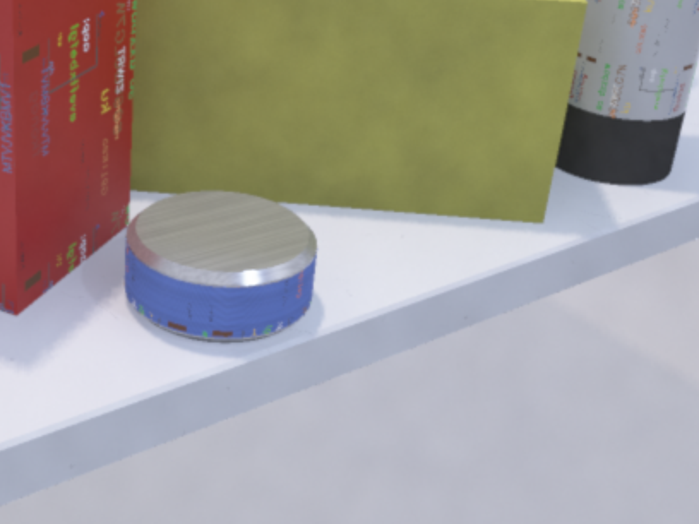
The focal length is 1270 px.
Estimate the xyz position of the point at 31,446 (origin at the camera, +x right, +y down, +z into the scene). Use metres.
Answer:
(-0.120, 0.070, 0.475)

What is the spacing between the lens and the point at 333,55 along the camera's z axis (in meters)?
0.630

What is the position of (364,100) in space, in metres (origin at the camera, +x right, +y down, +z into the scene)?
(0.007, -0.082, 0.642)

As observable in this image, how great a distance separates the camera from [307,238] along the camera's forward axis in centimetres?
56.1

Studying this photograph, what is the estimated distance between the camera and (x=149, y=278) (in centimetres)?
53.5

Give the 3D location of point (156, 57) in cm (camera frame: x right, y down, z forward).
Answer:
(-9.6, -10.2, 62.7)

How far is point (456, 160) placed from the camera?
25.99 inches

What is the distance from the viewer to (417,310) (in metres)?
0.600

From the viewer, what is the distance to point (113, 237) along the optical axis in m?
0.616

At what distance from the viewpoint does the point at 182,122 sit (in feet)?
2.114

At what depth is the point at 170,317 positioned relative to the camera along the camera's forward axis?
0.537 metres

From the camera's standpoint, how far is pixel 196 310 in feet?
1.743
